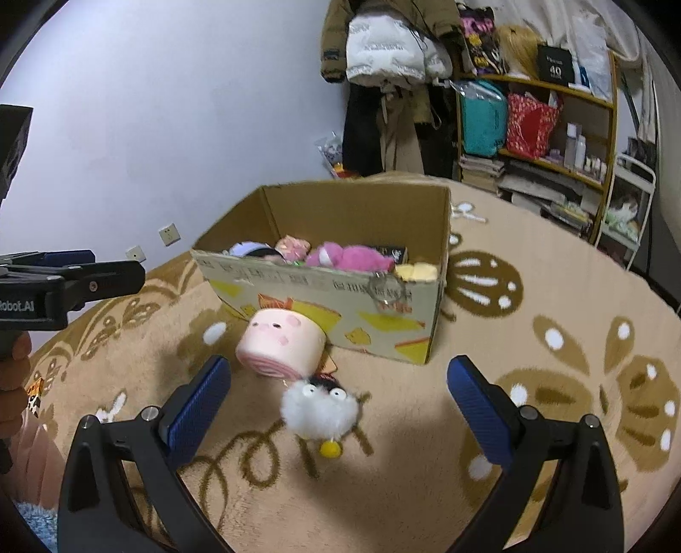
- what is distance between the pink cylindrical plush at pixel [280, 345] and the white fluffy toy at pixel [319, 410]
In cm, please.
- Roughly 6.3 cm.
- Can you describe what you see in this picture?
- Your two dark gripper fingers reach over a beige, brown-patterned soft surface with an open cardboard box of plush toys, two more soft toys in front of it, and hanging coats and a shelf in the background.
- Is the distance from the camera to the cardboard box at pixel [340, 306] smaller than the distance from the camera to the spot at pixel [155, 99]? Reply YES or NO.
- YES
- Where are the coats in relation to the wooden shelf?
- The coats are hanging next to the wooden shelf, on its left.
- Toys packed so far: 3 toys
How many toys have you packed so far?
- 3 toys
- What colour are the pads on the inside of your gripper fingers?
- The pads are dark blue.
